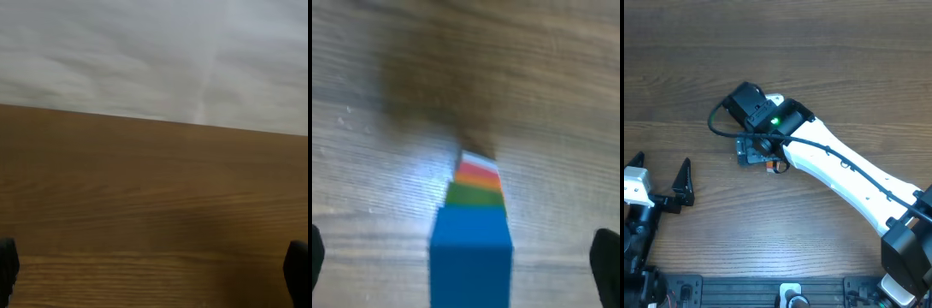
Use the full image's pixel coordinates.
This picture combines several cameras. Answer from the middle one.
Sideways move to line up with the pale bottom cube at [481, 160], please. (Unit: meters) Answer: right 0.011
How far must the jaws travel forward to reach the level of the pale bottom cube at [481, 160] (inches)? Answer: 4.1
